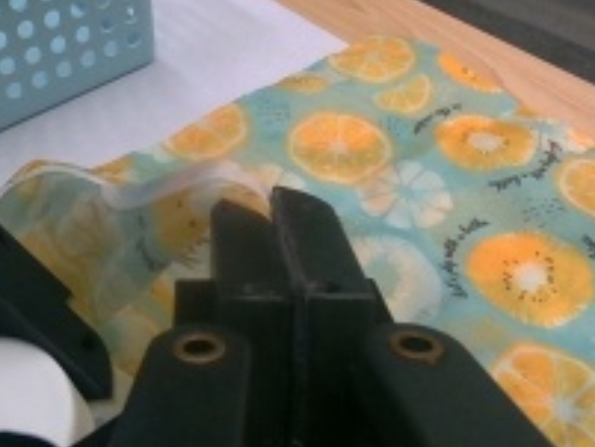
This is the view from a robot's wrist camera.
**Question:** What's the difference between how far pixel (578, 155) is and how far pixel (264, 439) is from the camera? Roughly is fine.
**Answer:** ~23 cm

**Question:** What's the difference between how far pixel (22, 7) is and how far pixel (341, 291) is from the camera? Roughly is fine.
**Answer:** ~21 cm

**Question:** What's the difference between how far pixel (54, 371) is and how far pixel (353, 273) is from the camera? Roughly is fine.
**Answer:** ~3 cm

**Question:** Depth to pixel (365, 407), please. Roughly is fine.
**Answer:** ~7 cm

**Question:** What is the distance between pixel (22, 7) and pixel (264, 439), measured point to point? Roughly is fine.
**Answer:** ~28 cm

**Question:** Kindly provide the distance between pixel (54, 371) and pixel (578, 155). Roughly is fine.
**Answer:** ~27 cm

